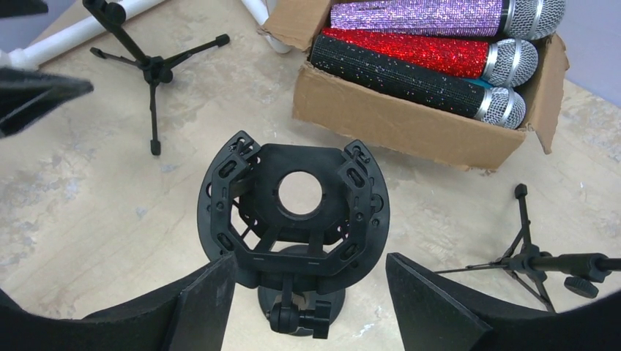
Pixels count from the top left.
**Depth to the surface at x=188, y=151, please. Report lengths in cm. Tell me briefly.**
The camera sees the surface at x=188, y=151 at a depth of 45.5cm.

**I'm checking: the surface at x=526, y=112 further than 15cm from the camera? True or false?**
True.

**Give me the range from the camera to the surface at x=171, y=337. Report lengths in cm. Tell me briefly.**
Seen from the camera, the surface at x=171, y=337 lies at a depth of 7.6cm.

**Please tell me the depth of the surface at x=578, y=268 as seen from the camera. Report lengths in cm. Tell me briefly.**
The surface at x=578, y=268 appears at a camera distance of 26.5cm.

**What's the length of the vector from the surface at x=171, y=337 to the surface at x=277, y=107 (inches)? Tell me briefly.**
Measured point to point, the surface at x=171, y=337 and the surface at x=277, y=107 are 16.6in apart.

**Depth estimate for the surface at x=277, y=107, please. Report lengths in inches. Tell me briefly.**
In this image, the depth of the surface at x=277, y=107 is roughly 18.5in.

